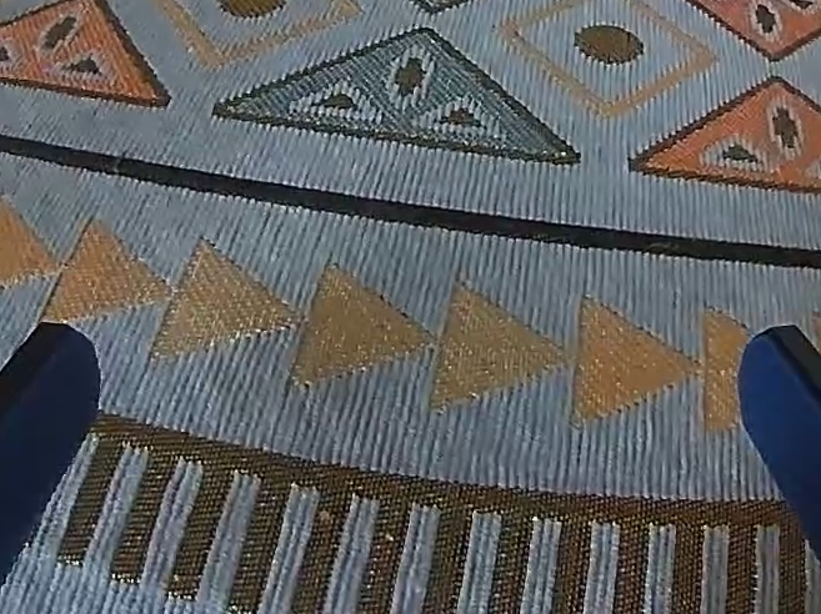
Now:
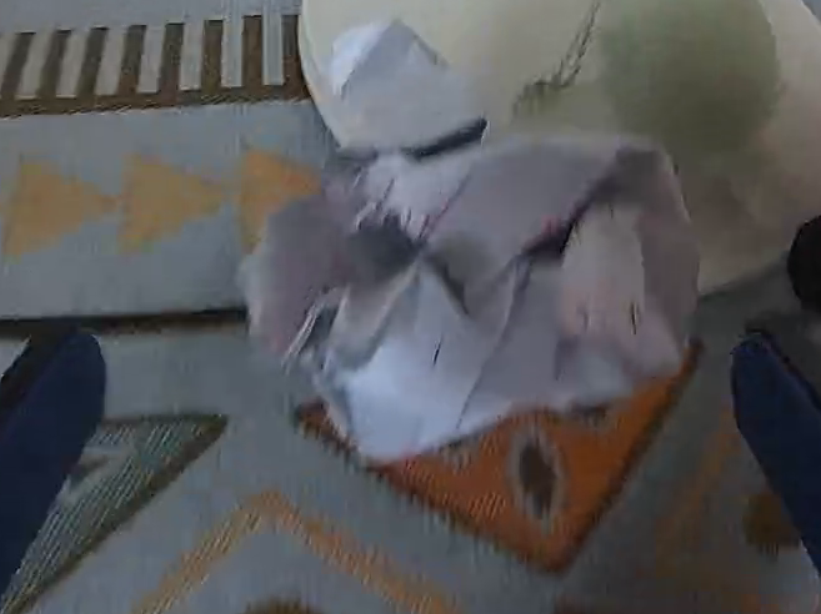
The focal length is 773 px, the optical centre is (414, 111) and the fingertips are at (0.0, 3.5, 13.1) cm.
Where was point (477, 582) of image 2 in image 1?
[727, 48]
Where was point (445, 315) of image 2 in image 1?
out of view
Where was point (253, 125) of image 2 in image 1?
out of view
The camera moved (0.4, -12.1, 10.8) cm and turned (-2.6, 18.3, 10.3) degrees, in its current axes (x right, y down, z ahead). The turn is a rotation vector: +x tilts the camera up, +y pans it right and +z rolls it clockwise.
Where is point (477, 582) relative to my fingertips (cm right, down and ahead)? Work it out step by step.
In image 1: (727, 48)
Lens distortion: too large to triangulate
Depth ≈ 11.7 cm
Right of the camera ≈ 1.1 cm
Down from the camera ≈ 8.3 cm
From the fingertips = (right, down, depth) − fingertips = (1.1, 8.3, 11.7) − (0.0, 3.5, 13.1) = (1.1, 4.8, -1.4) cm
If I closed now, would that point be between the fingertips? no
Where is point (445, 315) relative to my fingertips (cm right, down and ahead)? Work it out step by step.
In image 1: out of view, so can't triangulate
Depth ≈ 10.4 cm
Right of the camera = (x − centre x) × depth / focal length = (445 − 414) × 10.4 / 773 = 0.4 cm
Down from the camera = (y − centre y) × depth / focal length = (315 − 111) × 10.4 / 773 = 2.7 cm
From the fingertips = (right, down, depth) − fingertips = (0.4, 2.7, 10.4) − (0.0, 3.5, 13.1) = (0.4, -0.8, -2.7) cm
If I closed now, would that point be between the fingertips? maybe
